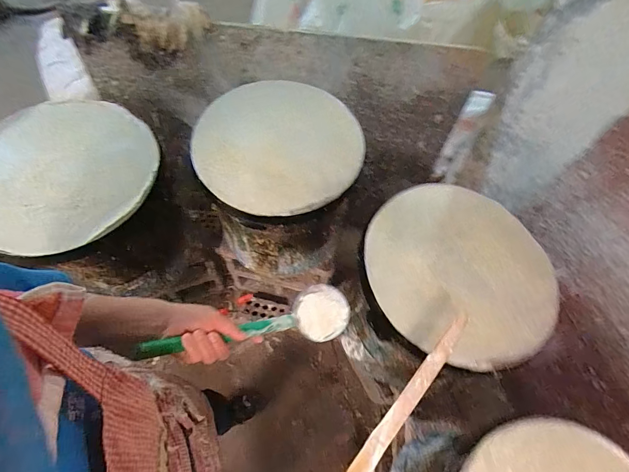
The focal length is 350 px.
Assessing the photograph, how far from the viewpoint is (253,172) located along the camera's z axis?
0.762 metres

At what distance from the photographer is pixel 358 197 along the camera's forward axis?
1451mm

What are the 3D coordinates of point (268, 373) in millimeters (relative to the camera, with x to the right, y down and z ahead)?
(-179, 531, 1363)

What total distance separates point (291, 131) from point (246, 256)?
0.400m

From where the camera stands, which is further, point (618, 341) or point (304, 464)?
point (304, 464)

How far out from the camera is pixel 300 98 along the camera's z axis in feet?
2.762

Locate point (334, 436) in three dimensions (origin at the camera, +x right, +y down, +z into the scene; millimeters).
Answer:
(72, 708, 1241)

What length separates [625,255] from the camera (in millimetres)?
810

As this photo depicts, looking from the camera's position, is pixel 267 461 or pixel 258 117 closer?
pixel 258 117

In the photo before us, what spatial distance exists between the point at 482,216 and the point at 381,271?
0.890 ft

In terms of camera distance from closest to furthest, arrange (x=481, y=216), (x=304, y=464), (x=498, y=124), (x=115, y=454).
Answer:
(x=115, y=454) < (x=481, y=216) < (x=498, y=124) < (x=304, y=464)

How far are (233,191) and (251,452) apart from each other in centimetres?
97.9

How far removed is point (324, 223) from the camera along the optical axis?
816 mm

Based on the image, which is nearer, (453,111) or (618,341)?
(618,341)

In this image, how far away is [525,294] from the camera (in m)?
0.683

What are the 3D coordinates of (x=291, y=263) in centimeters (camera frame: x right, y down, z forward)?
(-6.6, 7.6, 99.0)

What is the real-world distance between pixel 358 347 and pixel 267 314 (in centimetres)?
63.2

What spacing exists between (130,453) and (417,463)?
674 millimetres

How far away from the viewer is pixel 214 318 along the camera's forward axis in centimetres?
47.6

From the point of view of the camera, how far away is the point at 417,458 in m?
0.784

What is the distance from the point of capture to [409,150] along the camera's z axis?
1271 mm

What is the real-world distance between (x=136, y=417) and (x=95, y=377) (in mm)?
69

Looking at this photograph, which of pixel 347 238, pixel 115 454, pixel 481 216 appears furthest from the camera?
pixel 347 238
